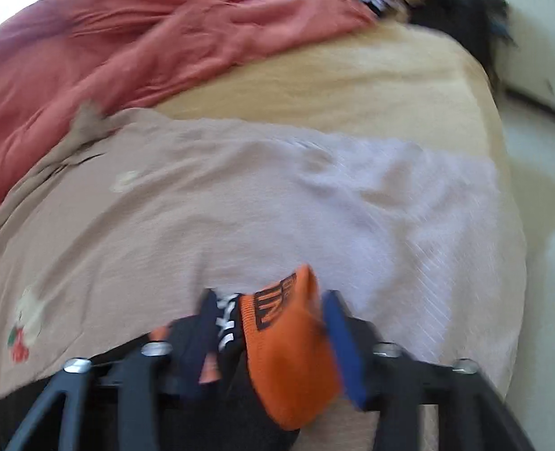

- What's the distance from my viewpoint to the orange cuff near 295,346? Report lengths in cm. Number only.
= 10.7
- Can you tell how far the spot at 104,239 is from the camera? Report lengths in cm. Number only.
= 23.5
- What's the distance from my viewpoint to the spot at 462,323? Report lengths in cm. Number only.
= 13.5
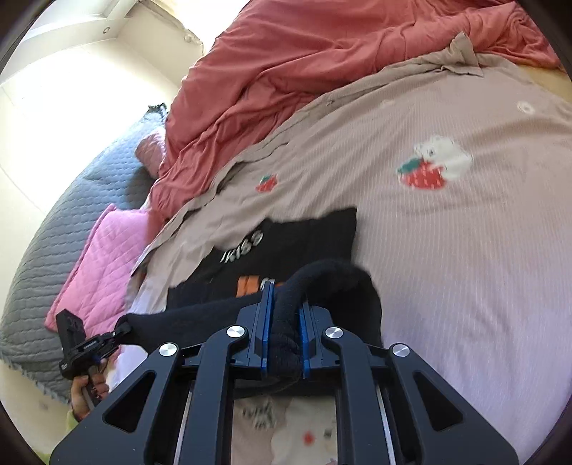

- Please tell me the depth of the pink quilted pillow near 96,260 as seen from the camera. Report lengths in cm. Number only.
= 66.6
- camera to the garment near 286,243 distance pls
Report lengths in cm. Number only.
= 28.6
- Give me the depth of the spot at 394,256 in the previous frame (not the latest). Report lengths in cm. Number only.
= 17.1
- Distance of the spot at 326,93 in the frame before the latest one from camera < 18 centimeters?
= no
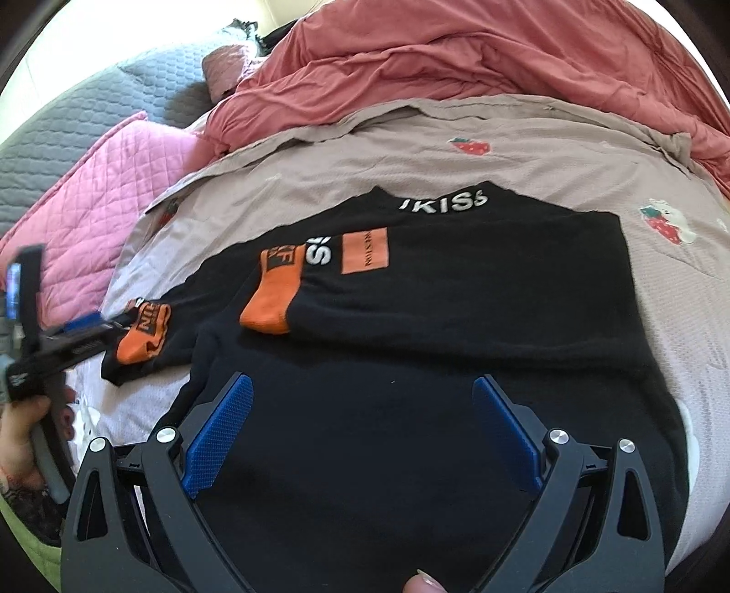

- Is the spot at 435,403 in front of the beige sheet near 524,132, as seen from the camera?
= yes
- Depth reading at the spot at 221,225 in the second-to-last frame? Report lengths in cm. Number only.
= 45.5
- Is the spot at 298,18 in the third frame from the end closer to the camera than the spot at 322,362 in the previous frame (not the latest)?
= no
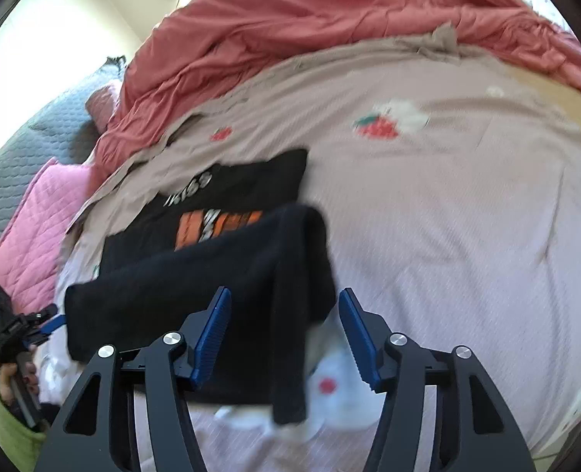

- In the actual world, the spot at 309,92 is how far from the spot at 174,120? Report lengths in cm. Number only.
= 37.5
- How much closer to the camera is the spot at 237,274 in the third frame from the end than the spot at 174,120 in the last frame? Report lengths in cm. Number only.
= 20.1
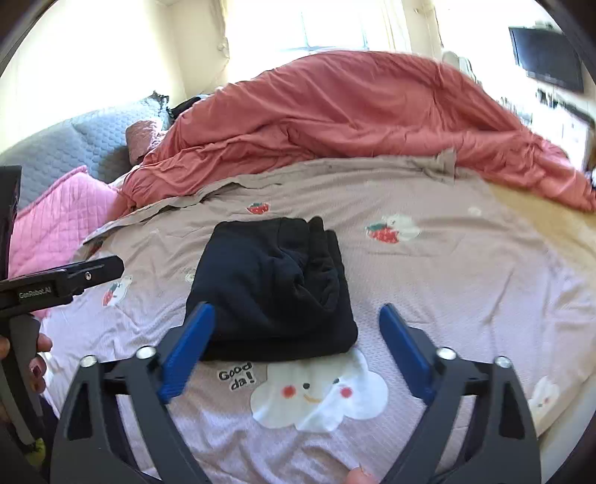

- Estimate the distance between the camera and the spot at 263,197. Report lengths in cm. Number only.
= 57.5
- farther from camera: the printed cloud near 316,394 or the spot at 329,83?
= spot at 329,83
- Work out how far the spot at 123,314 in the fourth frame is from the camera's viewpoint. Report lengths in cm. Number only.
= 17.6
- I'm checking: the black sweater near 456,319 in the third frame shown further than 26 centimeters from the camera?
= no
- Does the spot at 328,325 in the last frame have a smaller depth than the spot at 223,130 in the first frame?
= yes
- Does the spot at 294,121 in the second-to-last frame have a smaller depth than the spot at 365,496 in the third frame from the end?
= no
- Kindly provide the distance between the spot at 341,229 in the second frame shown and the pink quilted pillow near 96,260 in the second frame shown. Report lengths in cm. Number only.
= 95.9
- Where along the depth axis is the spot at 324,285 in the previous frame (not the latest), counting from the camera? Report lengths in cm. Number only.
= 15.2
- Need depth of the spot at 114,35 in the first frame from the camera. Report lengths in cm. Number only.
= 46.0
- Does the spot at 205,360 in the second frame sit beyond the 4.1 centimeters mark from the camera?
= yes
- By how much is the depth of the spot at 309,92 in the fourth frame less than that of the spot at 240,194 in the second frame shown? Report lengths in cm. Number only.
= 9.7
